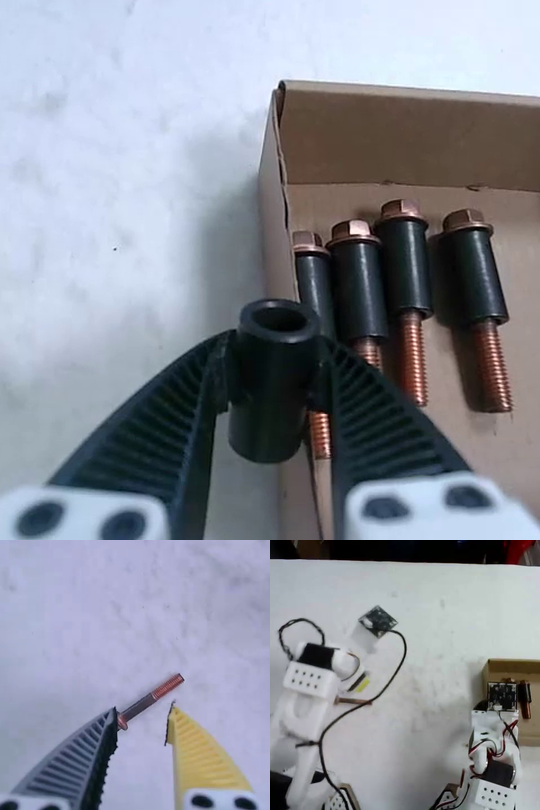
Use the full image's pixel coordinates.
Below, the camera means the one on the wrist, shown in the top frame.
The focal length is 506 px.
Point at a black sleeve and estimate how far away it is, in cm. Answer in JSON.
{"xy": [269, 384], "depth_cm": 12.0}
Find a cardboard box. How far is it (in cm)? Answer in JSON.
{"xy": [436, 135], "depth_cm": 19.2}
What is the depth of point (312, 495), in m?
0.126
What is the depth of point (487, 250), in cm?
19.8
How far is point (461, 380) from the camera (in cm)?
19.1
